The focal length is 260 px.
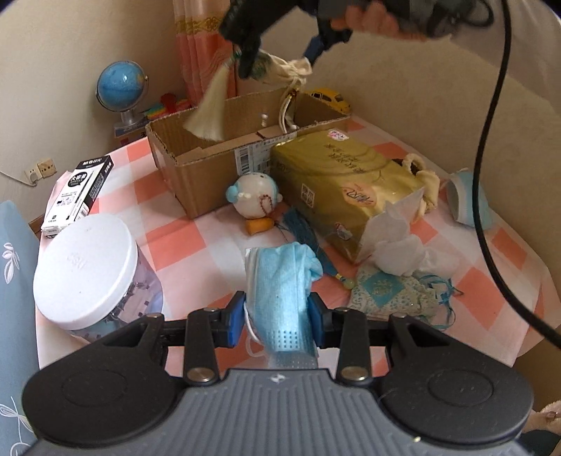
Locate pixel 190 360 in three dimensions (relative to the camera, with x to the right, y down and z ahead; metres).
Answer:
(-0.025, 0.036, 0.066)

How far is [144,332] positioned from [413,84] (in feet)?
1.501

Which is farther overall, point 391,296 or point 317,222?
point 317,222

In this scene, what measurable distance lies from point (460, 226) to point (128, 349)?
1.107ft

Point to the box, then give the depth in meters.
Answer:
[210,168], 0.235 meters

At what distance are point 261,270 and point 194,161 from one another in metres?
0.130

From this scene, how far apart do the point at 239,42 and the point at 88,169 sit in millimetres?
299

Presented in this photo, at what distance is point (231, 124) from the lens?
35.5cm

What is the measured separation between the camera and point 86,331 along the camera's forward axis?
137mm

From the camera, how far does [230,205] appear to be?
0.283m

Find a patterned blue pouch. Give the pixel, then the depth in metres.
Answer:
(389, 295), 0.192 metres

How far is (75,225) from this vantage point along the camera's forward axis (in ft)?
0.564

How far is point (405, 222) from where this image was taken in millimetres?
190

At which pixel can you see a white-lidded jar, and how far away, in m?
[84, 274], 0.144 m

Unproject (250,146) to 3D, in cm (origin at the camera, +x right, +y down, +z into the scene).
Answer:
(-2.7, -8.7, 24.5)

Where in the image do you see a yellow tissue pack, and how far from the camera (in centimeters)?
(336, 182), 21.4 centimeters

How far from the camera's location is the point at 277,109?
1.254 feet

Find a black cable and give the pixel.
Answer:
(478, 173)

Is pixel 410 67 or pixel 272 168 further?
pixel 410 67

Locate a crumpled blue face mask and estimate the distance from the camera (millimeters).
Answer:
(281,277), 138 millimeters

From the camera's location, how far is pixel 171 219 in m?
0.273

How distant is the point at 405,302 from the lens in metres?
0.184
